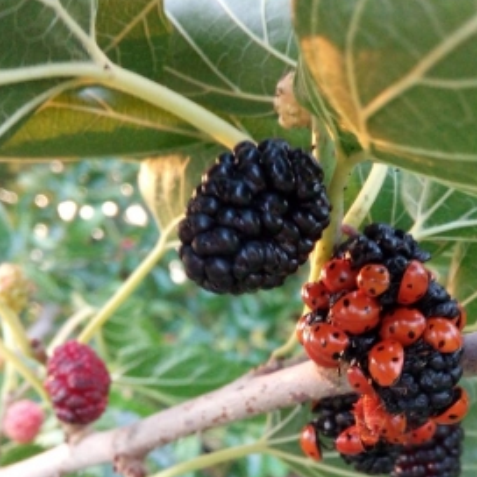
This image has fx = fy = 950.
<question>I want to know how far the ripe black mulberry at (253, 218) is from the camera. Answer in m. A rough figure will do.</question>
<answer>In this image, the depth of the ripe black mulberry at (253, 218) is roughly 0.13 m.</answer>
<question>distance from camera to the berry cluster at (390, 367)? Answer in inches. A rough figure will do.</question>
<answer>From the viewpoint of this photo, the berry cluster at (390, 367) is 5 in away.</answer>
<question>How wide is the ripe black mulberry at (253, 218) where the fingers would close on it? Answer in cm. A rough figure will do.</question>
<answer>Measured across, the ripe black mulberry at (253, 218) comes to 2 cm.</answer>
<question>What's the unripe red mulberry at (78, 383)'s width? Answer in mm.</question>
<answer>In reality, the unripe red mulberry at (78, 383) is 13 mm wide.</answer>
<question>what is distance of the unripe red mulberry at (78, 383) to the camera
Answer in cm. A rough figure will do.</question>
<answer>In camera coordinates, the unripe red mulberry at (78, 383) has a depth of 20 cm.</answer>
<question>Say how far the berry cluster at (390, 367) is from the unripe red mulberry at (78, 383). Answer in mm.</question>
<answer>The distance from the berry cluster at (390, 367) to the unripe red mulberry at (78, 383) is 94 mm.</answer>
